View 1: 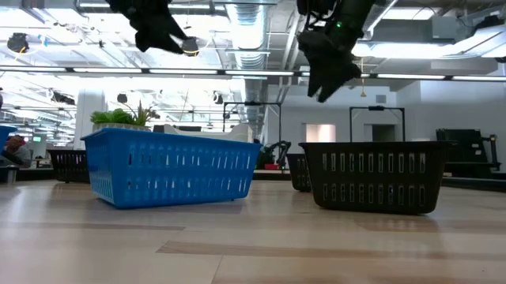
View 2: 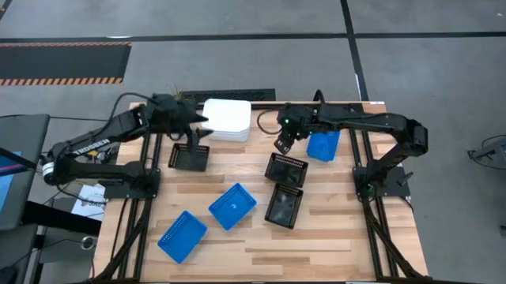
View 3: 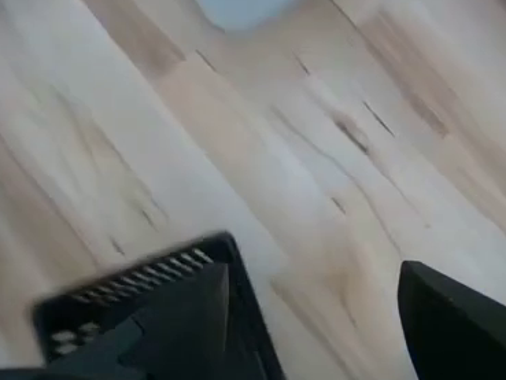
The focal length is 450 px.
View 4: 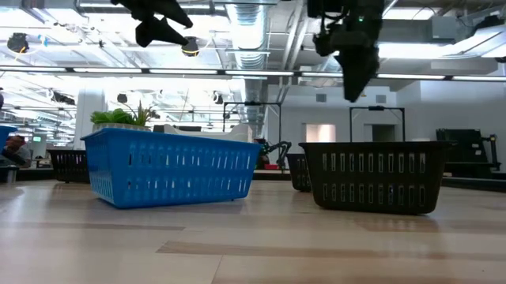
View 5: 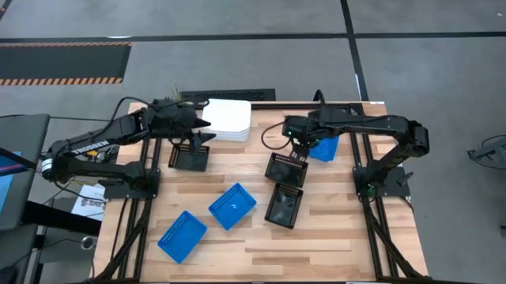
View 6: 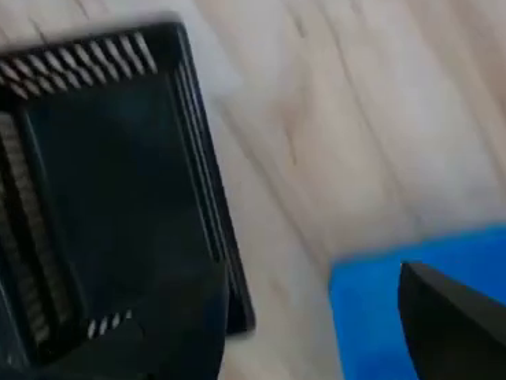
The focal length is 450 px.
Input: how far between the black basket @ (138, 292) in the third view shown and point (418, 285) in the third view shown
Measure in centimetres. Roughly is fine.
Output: ~20 cm
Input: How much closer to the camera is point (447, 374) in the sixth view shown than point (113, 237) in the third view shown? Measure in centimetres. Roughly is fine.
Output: 21 cm
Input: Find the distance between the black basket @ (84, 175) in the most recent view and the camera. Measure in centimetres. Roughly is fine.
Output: ~26 cm
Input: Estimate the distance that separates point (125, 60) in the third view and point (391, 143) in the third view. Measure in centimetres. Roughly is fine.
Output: ~19 cm
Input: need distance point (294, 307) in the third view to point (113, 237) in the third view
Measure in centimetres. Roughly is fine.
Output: ~12 cm
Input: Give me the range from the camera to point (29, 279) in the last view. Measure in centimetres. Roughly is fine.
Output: ~24 cm
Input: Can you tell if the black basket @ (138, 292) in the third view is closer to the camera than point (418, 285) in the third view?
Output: no
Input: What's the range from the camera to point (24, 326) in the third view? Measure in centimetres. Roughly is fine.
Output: ~29 cm
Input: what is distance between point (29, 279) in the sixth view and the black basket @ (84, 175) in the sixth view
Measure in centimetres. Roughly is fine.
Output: ~6 cm
